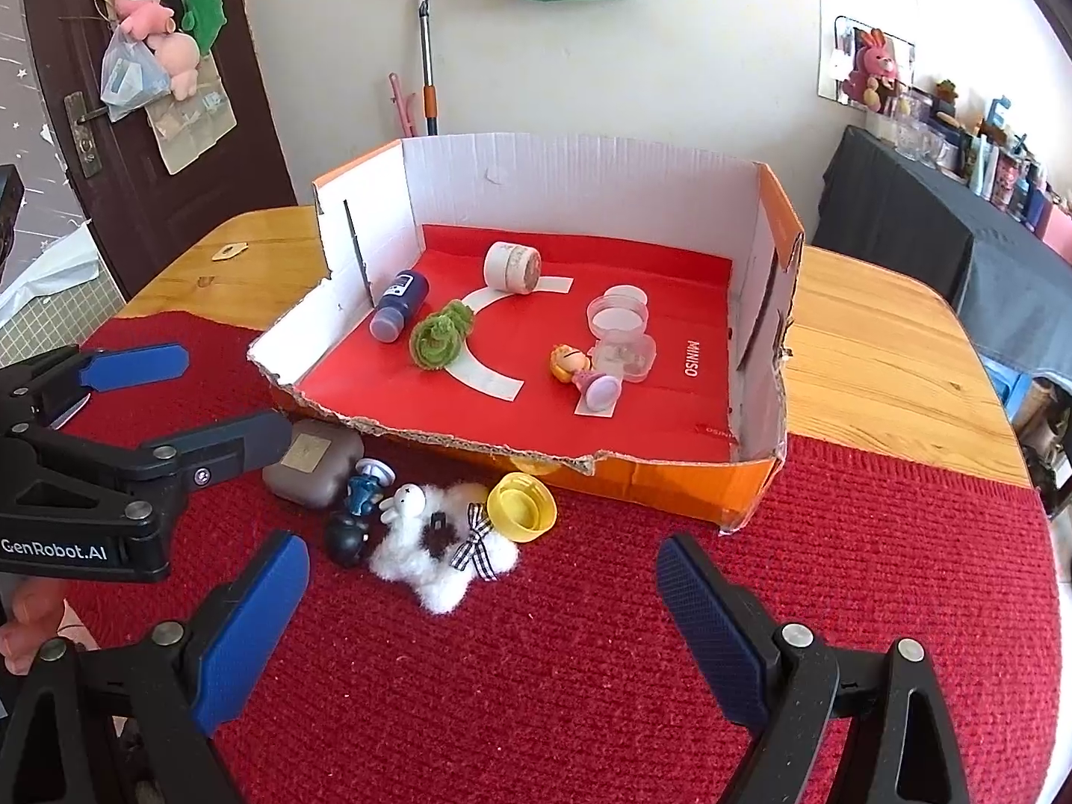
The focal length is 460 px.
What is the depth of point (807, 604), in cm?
15.4
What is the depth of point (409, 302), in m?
0.309
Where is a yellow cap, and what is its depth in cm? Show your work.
Location: (521, 510)
Edges: (496, 484), (544, 532)
Apparent size = √((544 − 496)² + (532 − 484)²) = 68 px
Real size ≈ 3.1 cm
Distance = focal length × real size ÷ apparent size = 460 × 3.1 ÷ 68 = 21.0 cm
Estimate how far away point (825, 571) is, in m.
0.162
